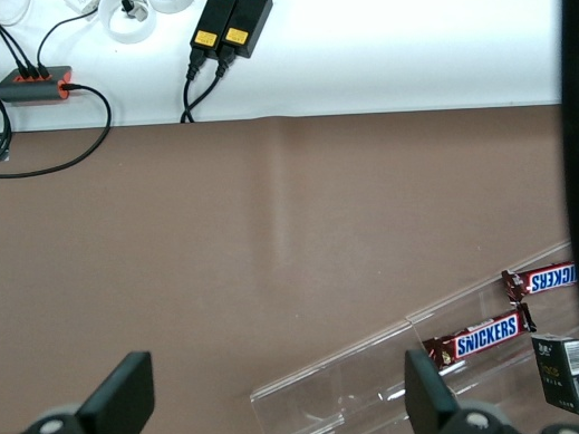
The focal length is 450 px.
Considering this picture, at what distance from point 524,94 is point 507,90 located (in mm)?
27

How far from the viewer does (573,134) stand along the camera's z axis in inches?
23.45

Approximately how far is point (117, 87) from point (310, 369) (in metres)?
0.490

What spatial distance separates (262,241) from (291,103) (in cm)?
21.8

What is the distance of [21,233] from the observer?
2.068 ft

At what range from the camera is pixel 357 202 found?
61.6cm

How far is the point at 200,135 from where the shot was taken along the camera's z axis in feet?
2.179

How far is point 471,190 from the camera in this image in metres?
0.611

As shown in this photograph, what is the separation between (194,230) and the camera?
0.613 metres

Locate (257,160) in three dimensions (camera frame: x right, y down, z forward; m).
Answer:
(-0.047, -0.083, 0.646)

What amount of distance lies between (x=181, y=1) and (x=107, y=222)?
13.94 inches

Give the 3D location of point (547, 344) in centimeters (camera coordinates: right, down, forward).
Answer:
(25.8, 12.7, 43.8)

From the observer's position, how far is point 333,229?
606 millimetres

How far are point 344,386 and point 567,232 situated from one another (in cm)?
35.5

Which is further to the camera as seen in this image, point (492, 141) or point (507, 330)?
point (492, 141)

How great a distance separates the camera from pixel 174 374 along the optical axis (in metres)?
0.569

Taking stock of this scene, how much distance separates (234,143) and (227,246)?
0.516 feet

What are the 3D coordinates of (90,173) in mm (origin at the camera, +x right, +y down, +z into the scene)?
(-284, -63, 652)

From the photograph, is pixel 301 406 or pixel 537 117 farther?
pixel 537 117

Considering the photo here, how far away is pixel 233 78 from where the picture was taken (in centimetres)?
66.2
